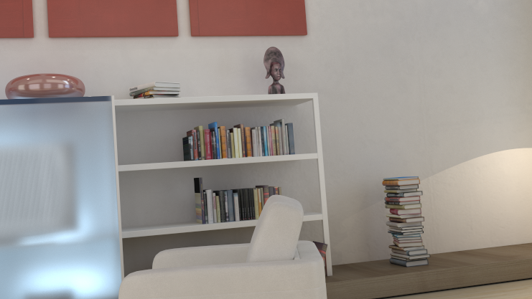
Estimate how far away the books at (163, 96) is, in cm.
480.3
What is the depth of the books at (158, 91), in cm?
480.8
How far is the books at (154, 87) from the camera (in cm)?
481.1
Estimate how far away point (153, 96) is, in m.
4.800
